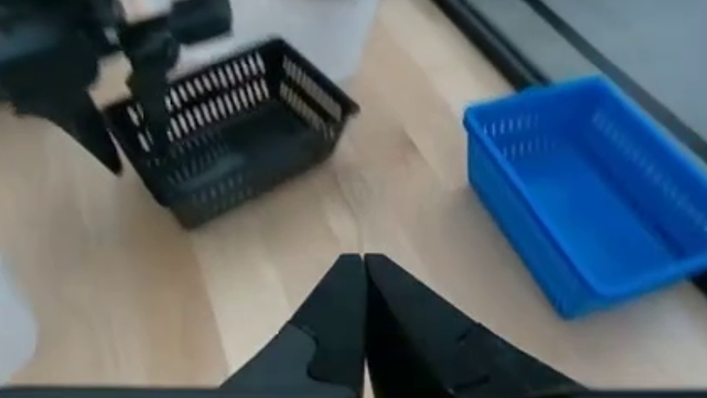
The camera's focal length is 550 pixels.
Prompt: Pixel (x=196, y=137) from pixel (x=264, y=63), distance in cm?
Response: That's roughly 8.1 centimeters.

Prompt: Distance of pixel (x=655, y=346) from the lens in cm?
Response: 34.3 centimeters or so.

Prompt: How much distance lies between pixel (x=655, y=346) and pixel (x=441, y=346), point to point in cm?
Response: My estimate is 32.9 centimeters.

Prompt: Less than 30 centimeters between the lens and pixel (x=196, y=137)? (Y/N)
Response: N

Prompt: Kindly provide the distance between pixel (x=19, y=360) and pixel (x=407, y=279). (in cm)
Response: It's about 30.7 centimeters.

